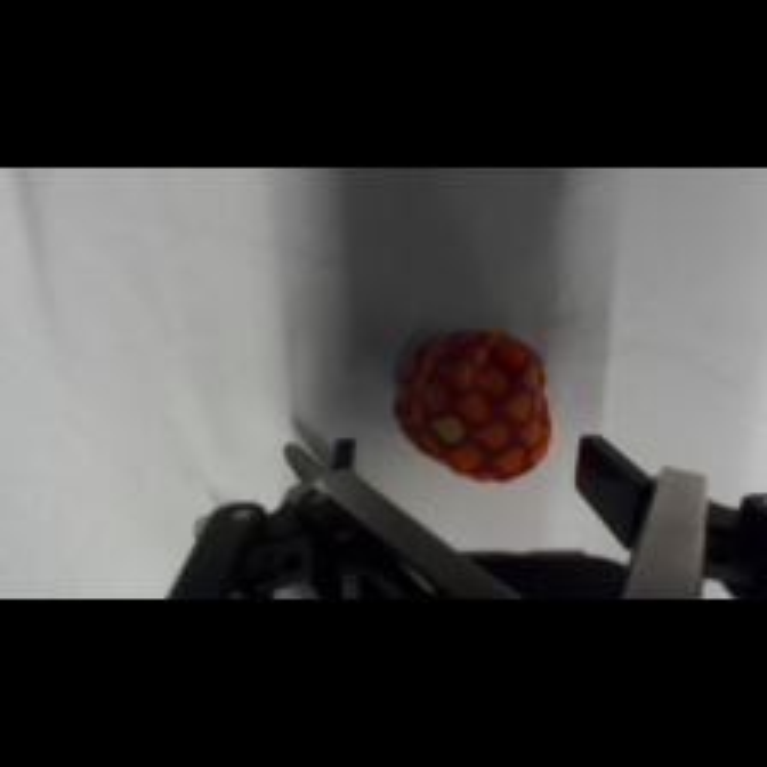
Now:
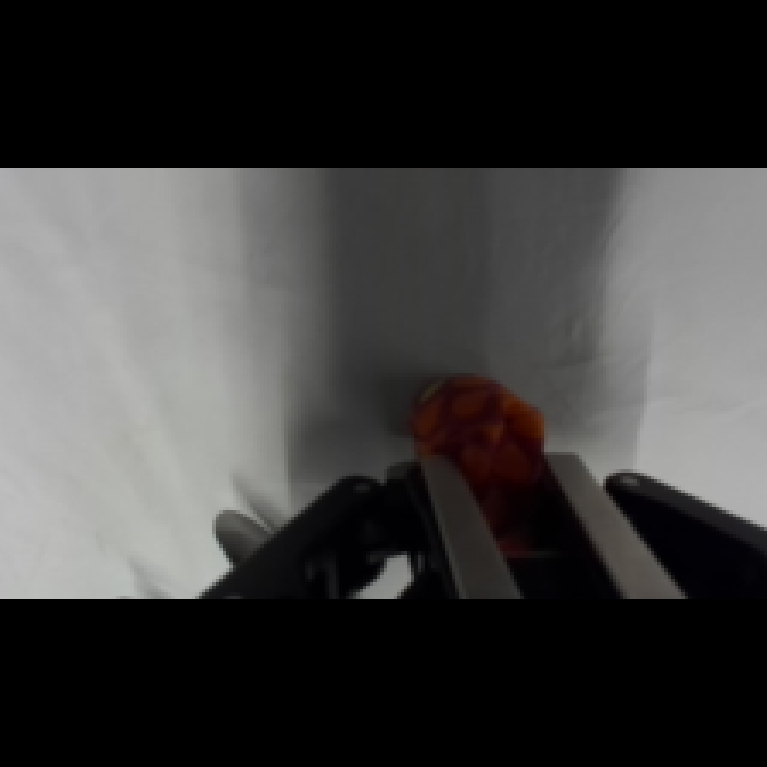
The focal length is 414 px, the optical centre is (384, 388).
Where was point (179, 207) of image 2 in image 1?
[254, 205]
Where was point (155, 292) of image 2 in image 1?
[234, 271]
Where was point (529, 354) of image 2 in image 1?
[522, 317]
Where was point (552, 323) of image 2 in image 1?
[540, 293]
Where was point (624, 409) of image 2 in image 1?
[598, 361]
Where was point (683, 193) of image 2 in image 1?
[640, 190]
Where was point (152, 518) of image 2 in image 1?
[226, 450]
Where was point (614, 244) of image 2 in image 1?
[587, 230]
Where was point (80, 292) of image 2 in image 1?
[177, 271]
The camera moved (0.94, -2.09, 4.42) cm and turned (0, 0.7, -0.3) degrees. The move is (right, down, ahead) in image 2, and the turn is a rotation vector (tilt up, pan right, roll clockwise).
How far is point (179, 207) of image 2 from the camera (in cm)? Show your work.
In image 1: (254, 205)
Lens distortion: small
Corrected for the turn = (254, 205) rotated by (0, -0.7, 0.3) degrees = (249, 204)
Parallax in x = 249 - 179 = 70 px
Pixels from centre = 249 - 384 = -135 px
Depth = (focal length × move right - pixels from centre × move ahead) / parallax = (414 × 0.94 - (-135) × 4.42) / 70 = (389.16 - (-596.7)) / 70 = 985.86 / 70 = 14.1 cm
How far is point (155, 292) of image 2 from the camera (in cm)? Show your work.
In image 1: (234, 271)
Lens distortion: small
Corrected for the turn = (234, 271) rotated by (0, -0.7, 0.3) degrees = (229, 270)
Parallax in x = 229 - 155 = 74 px
Pixels from centre = 229 - 384 = -155 px
Depth = (focal length × move right - pixels from centre × move ahead) / parallax = (414 × 0.94 - (-155) × 4.42) / 74 = (389.16 - (-685.1)) / 74 = 1074.26 / 74 = 14.5 cm
